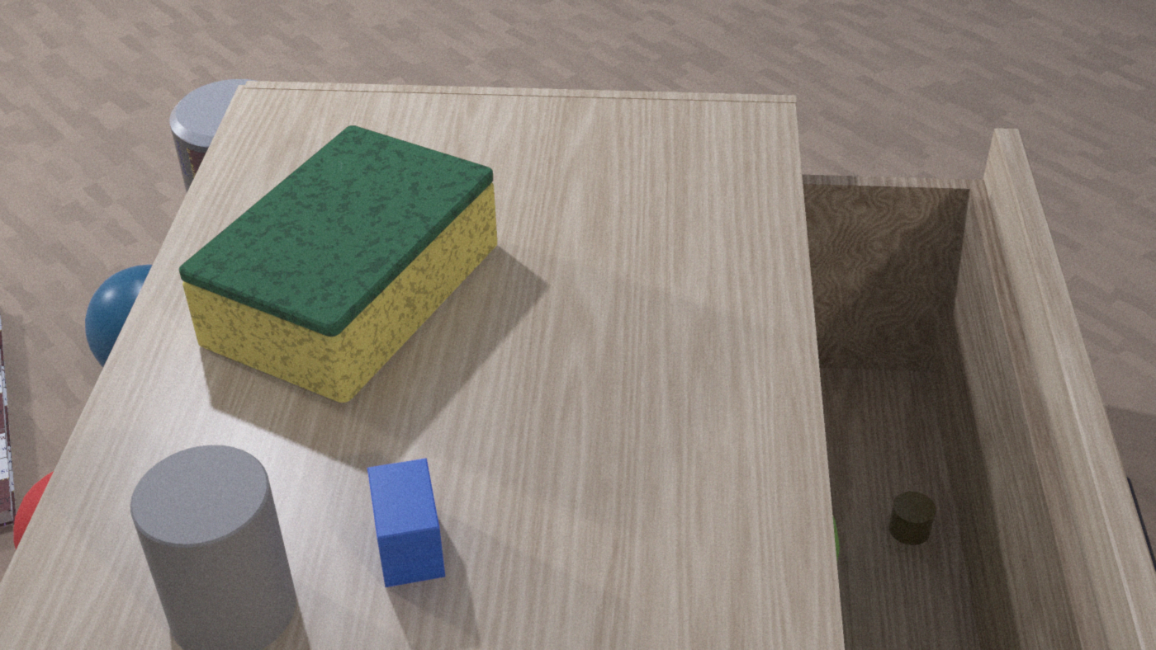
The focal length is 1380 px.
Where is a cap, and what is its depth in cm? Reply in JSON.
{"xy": [912, 518], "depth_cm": 66.0}
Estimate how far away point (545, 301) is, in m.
0.560
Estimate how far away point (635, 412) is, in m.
0.512
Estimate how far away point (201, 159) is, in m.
0.749
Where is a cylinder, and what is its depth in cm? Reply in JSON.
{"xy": [215, 548], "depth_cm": 39.7}
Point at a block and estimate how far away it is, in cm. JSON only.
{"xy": [406, 522], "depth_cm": 43.9}
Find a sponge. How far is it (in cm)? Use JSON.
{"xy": [342, 261], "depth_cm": 51.7}
